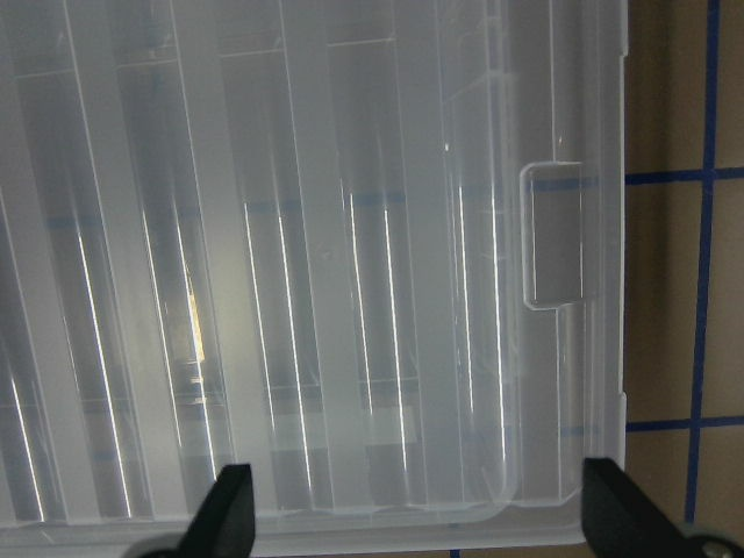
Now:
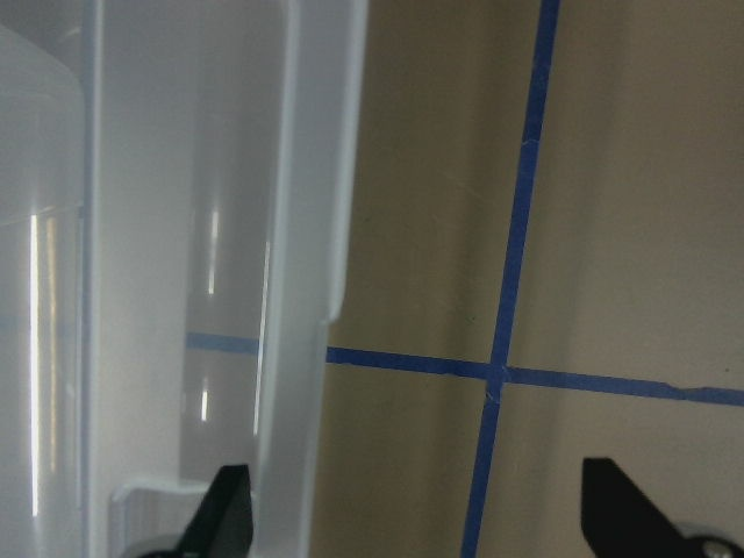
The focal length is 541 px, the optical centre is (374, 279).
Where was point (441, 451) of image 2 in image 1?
[676, 237]
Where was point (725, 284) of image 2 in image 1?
out of view
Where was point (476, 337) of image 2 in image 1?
[691, 152]
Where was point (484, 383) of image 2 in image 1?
[700, 182]
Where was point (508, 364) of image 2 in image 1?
[716, 167]
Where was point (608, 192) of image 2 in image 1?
out of view
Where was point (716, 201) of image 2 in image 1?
out of view
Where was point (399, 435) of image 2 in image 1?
[646, 230]
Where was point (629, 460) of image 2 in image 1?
out of view
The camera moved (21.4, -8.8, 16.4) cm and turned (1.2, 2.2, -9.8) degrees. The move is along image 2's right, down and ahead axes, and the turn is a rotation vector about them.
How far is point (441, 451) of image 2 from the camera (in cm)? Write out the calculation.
In image 1: (676, 237)
Lens distortion: small
With the camera's turn undone = (676, 237) rotated by (-1.2, -2.2, 9.8) degrees = (651, 298)
Parallax in x = 651 - 441 = 210 px
Pixels from centre = 651 - 374 = 277 px
Depth = (focal length * move right - pixels from centre * move ahead) / parallax = (541 * 21.4 - 277 * 16.4) / 210 = (11577.4 - 4542.8) / 210 = 7034.6 / 210 = 33.5 cm
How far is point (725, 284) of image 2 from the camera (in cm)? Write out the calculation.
In image 1: out of view, so can't triangulate
Depth by eye: about 31.2 cm
